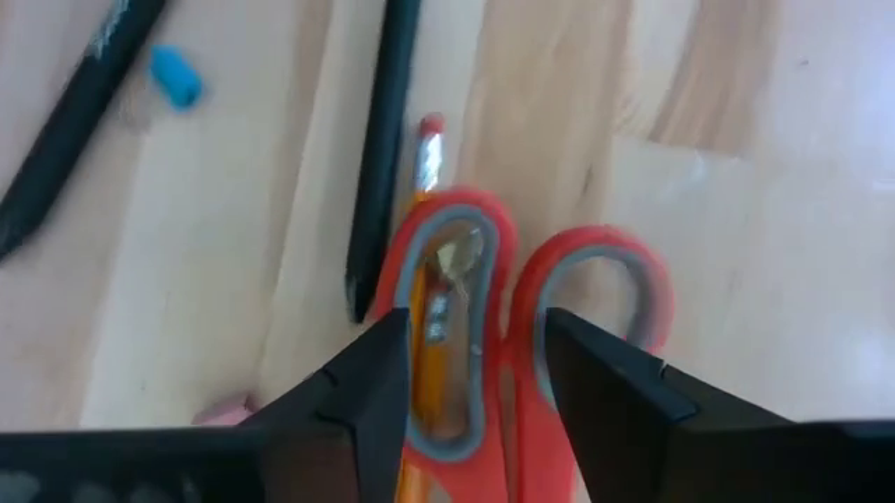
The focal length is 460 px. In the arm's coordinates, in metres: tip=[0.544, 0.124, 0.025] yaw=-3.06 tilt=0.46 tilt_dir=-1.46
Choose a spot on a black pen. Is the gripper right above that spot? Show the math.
Black pen: at (371, 225)
Going straight down, the gripper lands at: (487, 328)
Offset right in the image ≈ -0.031 m
Offset up in the image ≈ 0.027 m
Image right, in the arm's axes = (cos(yaw), sin(yaw)) = (cos(-3.06), sin(-3.06)) = (-0.997, -0.082)
Image up, in the arm's axes = (-sin(yaw), cos(yaw)) = (0.082, -0.997)
Move = offset right * image right + offset up * image up = -0.031 * (-0.997, -0.082) + 0.027 * (0.082, -0.997) = (0.033, -0.024) m
New position = tip + move = (0.544, 0.124) + (0.033, -0.024) = (0.577, 0.100) m
Distance to move = sqrt(0.033^2 + (-0.024)^2) = 0.041 m
Lined up (within 0.02 m)? 0.041 >= 0.02, so no
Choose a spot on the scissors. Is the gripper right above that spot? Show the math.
Scissors: at (464, 460)
Going straight down, the gripper lands at: (487, 328)
Offset right in the image ≈ -0.005 m
Offset up in the image ≈ -0.035 m
Image right, in the arm's axes = (cos(yaw), sin(yaw)) = (cos(-3.06), sin(-3.06)) = (-0.997, -0.082)
Image up, in the arm's axes = (-sin(yaw), cos(yaw)) = (0.082, -0.997)
Move = offset right * image right + offset up * image up = -0.005 * (-0.997, -0.082) + (-0.035) * (0.082, -0.997) = (0.002, 0.035) m
New position = tip + move = (0.544, 0.124) + (0.002, 0.035) = (0.546, 0.159) m
Distance to move = sqrt(0.002^2 + 0.035^2) = 0.035 m
Lined up (within 0.02 m)? 0.035 >= 0.02, so no
